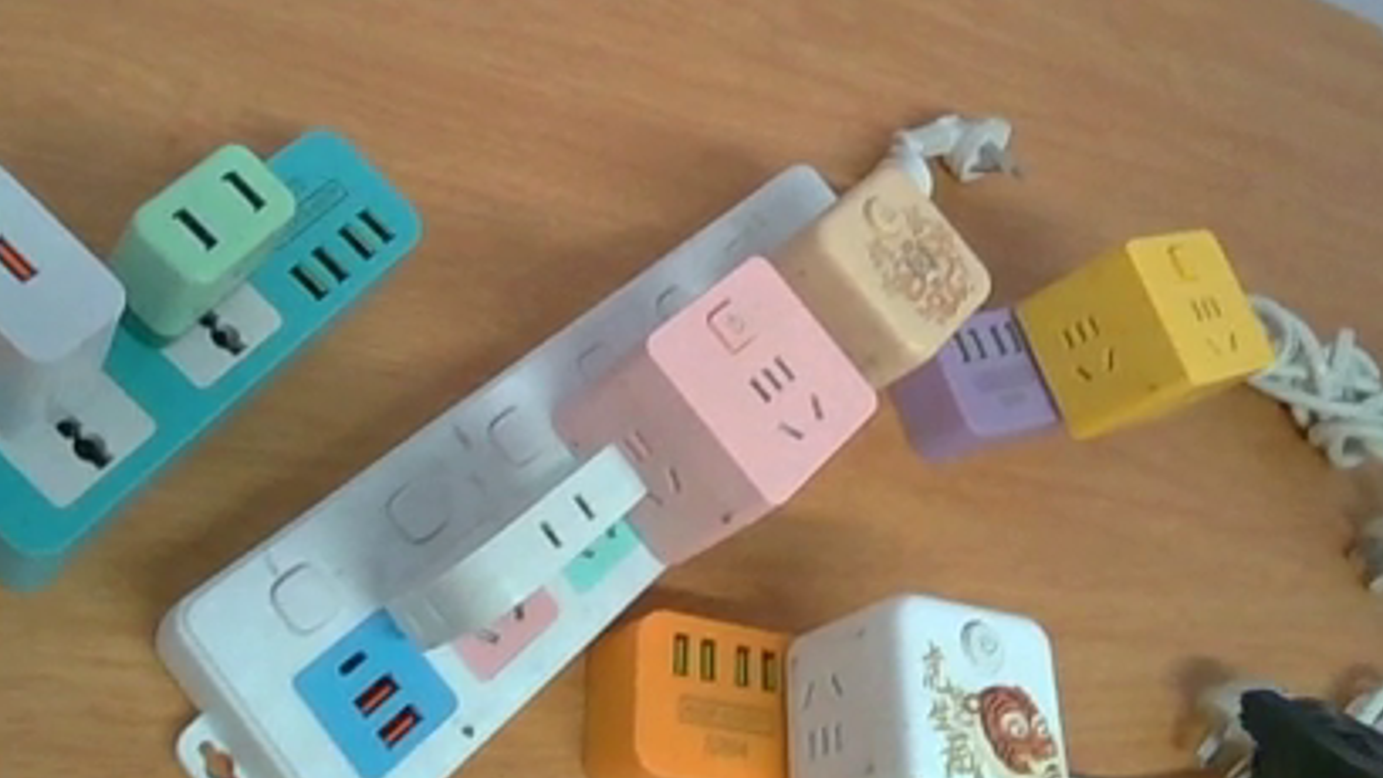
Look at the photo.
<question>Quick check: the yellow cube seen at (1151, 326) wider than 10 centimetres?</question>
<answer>no</answer>
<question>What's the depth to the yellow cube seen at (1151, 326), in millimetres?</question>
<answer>I'd say 478 millimetres.</answer>
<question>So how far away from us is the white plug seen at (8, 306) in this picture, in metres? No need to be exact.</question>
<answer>Estimated at 0.29 metres.</answer>
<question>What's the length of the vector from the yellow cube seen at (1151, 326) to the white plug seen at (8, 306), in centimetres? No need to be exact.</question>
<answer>Best guess: 38 centimetres.</answer>
